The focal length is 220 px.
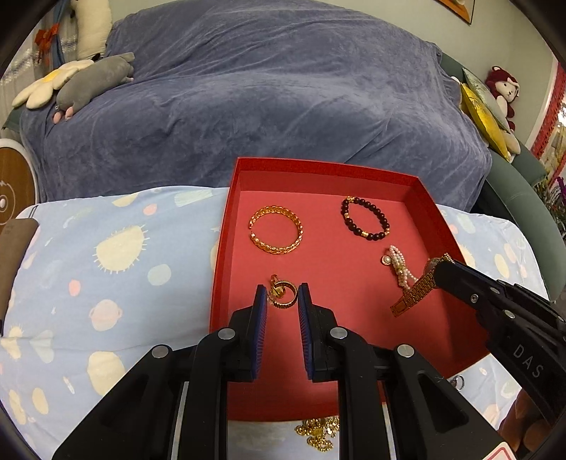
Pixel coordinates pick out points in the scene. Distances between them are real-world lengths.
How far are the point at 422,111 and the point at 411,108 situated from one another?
69 mm

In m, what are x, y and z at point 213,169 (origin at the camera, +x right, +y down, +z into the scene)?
(-0.222, -0.214, 0.641)

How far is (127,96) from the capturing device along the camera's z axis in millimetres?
503

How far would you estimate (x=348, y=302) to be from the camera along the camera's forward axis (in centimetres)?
19.1

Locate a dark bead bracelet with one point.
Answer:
(366, 218)

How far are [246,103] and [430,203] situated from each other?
21.46 inches

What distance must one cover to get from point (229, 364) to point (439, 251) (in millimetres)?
251

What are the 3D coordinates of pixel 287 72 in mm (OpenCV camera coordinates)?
(11, -666, 701)

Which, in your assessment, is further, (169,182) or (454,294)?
(169,182)

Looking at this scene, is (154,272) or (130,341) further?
(154,272)

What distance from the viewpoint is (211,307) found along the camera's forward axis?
0.420ft

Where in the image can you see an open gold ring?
(286,302)

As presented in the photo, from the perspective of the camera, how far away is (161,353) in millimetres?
62

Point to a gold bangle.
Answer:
[277, 234]

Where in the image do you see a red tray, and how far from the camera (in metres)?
(219, 269), 0.153 metres

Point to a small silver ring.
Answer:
(459, 381)

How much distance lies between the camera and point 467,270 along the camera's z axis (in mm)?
107

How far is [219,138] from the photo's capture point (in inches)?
22.91

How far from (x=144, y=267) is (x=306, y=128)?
1.888 feet

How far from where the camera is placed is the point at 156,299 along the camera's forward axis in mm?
167

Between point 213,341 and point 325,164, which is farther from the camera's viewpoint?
point 325,164

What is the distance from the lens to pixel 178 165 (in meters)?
0.621

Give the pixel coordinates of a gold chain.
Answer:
[318,430]
